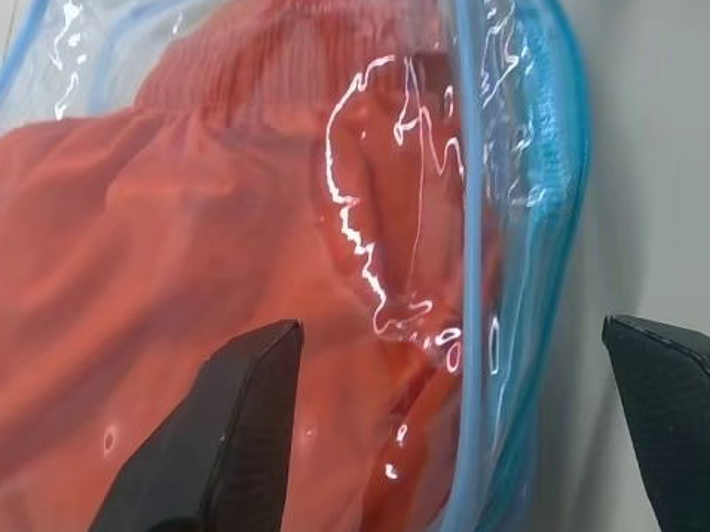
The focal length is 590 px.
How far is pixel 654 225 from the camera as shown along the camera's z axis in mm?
144

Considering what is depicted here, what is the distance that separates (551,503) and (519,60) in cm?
11.4

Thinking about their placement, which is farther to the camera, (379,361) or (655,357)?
(379,361)

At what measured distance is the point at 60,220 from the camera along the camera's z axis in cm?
17.5

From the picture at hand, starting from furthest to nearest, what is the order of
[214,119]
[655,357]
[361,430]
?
[214,119]
[361,430]
[655,357]

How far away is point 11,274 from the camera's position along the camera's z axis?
172mm

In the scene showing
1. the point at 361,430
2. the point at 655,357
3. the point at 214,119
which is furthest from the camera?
the point at 214,119

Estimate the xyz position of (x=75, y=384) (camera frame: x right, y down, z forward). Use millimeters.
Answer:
(-74, 31, 158)

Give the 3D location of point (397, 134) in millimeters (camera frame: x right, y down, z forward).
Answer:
(11, -35, 158)

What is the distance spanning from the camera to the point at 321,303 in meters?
0.145

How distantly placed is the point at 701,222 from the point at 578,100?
1.74 inches

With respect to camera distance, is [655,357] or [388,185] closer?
[655,357]

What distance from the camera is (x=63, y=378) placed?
159mm

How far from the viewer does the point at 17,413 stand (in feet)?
0.519

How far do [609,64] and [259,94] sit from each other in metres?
0.103

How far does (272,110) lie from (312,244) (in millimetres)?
45

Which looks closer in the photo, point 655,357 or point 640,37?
point 655,357

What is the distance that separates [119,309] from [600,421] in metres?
0.124

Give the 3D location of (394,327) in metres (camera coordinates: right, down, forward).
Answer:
(0.009, 0.014, 0.137)

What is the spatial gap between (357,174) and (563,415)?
0.079 meters

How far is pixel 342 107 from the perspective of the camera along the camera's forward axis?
0.166 metres

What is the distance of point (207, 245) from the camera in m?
0.160

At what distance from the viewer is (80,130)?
186 millimetres
